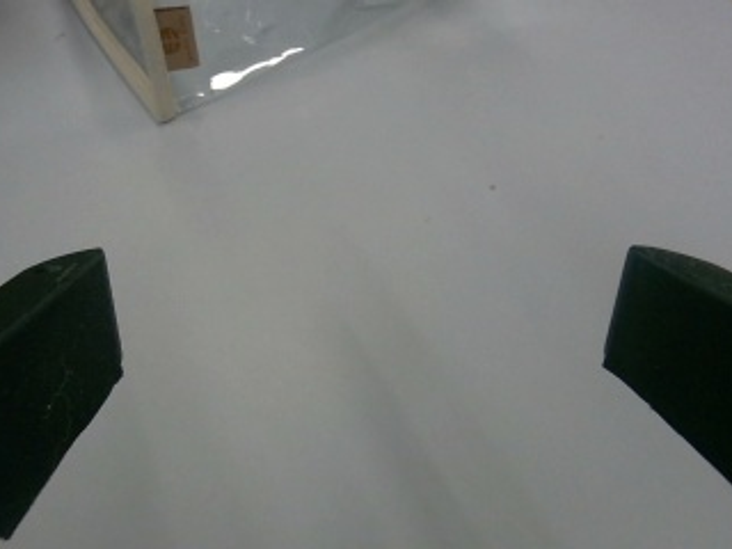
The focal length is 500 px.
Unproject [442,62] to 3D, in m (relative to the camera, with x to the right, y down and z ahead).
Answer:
(0.044, -0.124, 0.295)

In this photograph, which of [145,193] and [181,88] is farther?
[181,88]

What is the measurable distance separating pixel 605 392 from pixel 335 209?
138mm

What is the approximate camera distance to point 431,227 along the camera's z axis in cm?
23.6

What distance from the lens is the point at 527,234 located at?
0.768 feet

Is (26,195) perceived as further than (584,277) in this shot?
Yes

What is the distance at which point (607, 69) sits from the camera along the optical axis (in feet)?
0.956

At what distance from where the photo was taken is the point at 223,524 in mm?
171

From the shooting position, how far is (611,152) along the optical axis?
260 mm

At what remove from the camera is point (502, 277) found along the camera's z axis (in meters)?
0.222

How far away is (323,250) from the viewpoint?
0.751 feet

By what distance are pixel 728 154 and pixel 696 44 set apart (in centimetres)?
8.5

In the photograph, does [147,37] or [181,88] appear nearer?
[147,37]

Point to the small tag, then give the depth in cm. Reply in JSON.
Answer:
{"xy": [174, 37], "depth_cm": 24.2}

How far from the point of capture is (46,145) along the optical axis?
263 mm

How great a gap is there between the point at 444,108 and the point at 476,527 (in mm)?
205

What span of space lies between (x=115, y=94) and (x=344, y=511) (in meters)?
0.260

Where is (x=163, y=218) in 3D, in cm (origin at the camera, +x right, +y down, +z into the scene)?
(-10.0, -2.8, 23.7)
